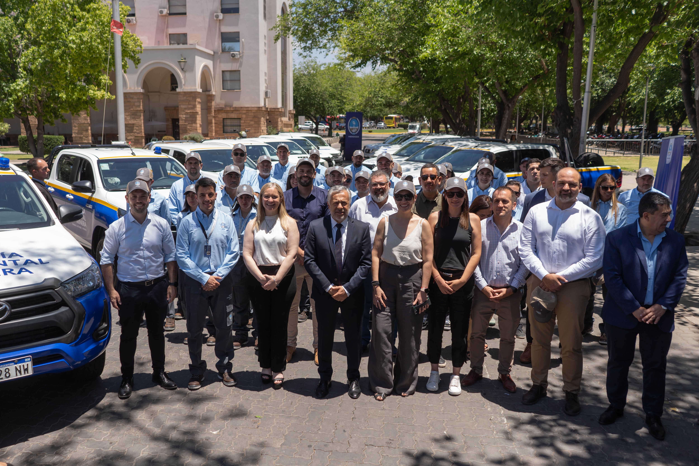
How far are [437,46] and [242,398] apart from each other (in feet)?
66.9

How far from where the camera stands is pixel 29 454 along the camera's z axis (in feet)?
13.6

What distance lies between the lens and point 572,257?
15.7ft

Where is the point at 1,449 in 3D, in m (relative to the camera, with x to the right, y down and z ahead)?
(-2.68, 1.67, 4.20)

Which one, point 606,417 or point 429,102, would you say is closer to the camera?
point 606,417

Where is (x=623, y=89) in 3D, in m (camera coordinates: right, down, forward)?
(6.55, -3.43, 13.01)

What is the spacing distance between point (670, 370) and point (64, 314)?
6.00m

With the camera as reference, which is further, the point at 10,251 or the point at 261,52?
the point at 261,52

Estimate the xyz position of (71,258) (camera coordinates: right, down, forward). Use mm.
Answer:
(-2514, 227, 4926)

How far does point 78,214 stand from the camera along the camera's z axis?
6.11 m

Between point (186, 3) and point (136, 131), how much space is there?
10.9 m

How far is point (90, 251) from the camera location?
30.6ft

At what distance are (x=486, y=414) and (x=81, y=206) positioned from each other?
518 centimetres

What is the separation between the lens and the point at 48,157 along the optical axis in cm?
1052

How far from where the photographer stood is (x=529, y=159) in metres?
8.77

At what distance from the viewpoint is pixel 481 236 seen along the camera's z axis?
5168 mm

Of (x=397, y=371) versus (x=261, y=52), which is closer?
(x=397, y=371)

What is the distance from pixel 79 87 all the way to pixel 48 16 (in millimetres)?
2550

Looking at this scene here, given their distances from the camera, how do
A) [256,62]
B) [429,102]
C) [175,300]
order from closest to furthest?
[175,300] < [429,102] < [256,62]

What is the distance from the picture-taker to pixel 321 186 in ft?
31.1

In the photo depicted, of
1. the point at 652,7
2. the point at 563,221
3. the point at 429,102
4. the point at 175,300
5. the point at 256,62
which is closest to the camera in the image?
the point at 563,221

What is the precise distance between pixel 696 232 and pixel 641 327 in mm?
10051

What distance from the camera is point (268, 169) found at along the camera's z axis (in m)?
8.76
